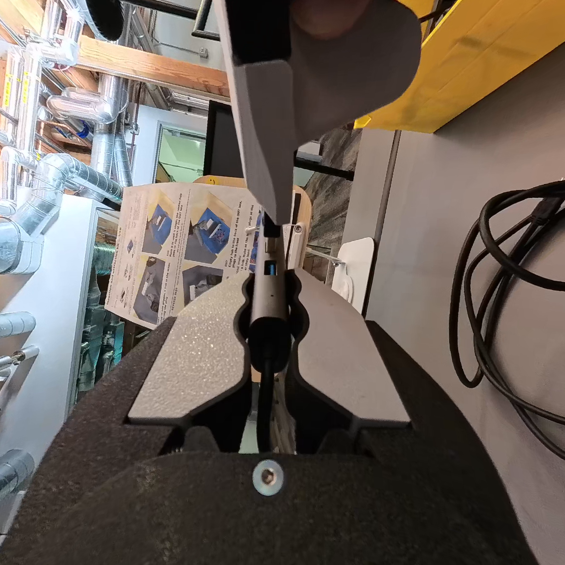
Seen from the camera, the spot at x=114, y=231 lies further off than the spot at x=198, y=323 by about three hundred seventy-two centimetres.
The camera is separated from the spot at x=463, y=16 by twenty centimetres.
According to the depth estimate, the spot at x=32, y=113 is two hundred nineteen centimetres from the camera.
